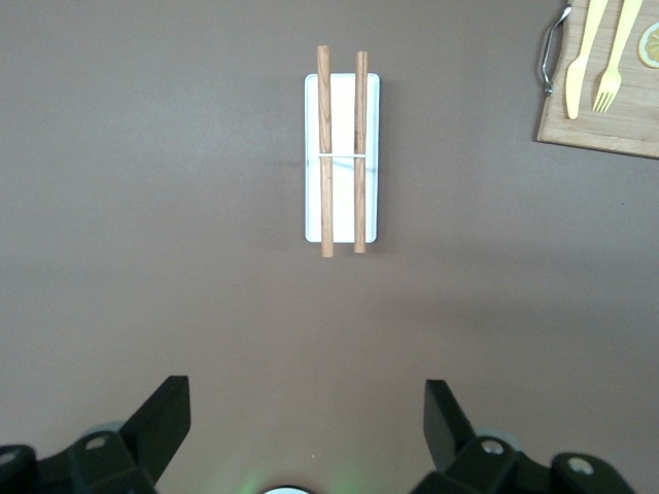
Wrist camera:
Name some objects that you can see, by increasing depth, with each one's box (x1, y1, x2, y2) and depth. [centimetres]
1. brown wooden stick: [317, 45, 334, 257]; 44.1 cm
2. brown wooden stick: [354, 51, 368, 253]; 46.4 cm
3. yellow fork: [593, 0, 643, 112]; 53.2 cm
4. yellow knife: [565, 0, 608, 119]; 53.5 cm
5. wooden serving tray: [537, 0, 659, 157]; 54.8 cm
6. white rectangular tray: [305, 73, 380, 243]; 56.4 cm

